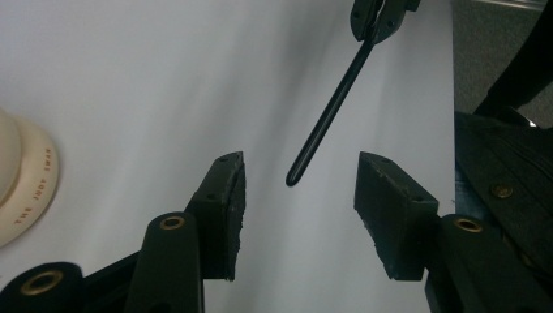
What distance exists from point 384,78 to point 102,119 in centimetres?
23.8

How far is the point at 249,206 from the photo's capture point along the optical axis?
0.20m

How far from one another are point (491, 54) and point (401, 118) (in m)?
1.06

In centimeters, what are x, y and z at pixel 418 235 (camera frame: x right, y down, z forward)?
(3.6, 2.0, 7.3)

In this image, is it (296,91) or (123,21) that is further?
(123,21)

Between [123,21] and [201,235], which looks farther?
[123,21]

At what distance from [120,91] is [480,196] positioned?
352 millimetres

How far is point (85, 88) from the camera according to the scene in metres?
0.24

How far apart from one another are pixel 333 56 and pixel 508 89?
333mm

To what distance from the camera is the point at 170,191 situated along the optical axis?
210 mm

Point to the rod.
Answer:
(326, 120)

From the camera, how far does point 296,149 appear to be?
0.22m

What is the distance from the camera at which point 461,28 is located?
1.03 metres

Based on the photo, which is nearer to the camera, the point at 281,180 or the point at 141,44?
the point at 281,180

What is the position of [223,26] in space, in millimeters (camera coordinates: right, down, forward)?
(-49, -121, 262)

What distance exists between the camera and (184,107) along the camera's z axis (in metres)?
0.23

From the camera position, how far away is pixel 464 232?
63 millimetres

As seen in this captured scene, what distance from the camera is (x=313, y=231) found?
0.20m
